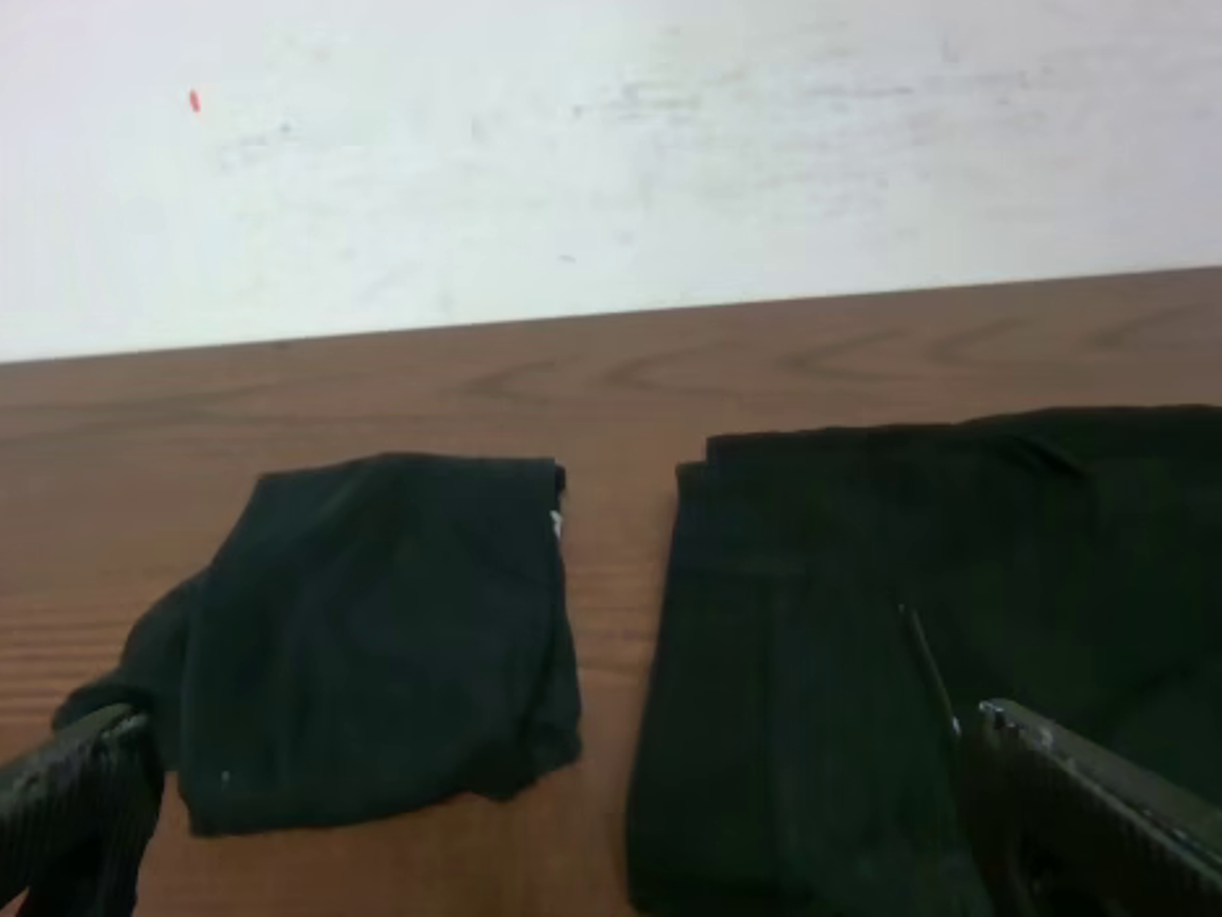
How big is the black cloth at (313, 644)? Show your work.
Actual span ≈ 16.9 cm
Edges: (120, 661), (567, 622)
Span in the image = √((567 − 120)² + (661 − 622)²) = 449 px
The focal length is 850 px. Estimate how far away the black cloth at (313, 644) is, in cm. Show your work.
Depth = focal length × actual span / span in the image = 850 × 16.9 / 449 = 32.0 cm
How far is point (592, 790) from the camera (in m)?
0.276
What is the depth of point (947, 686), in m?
0.291
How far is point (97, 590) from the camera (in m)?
0.381
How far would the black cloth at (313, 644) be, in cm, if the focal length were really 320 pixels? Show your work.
Depth = focal length × actual span / span in the image = 320 × 16.9 / 449 = 12.0 cm
